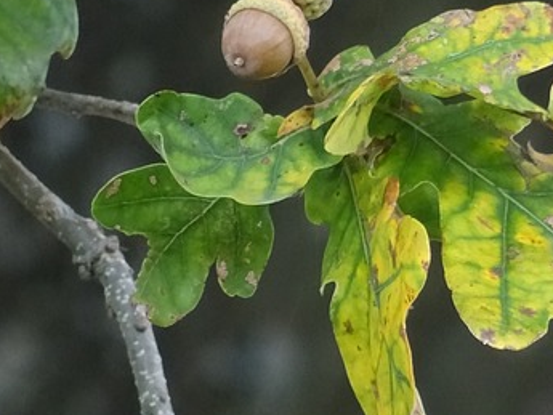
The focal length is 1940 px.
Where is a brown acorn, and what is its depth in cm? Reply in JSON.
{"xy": [263, 36], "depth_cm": 44.9}
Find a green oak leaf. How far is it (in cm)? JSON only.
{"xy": [377, 338], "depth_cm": 44.3}
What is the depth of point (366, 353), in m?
0.450
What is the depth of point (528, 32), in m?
0.455
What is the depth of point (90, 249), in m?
0.519
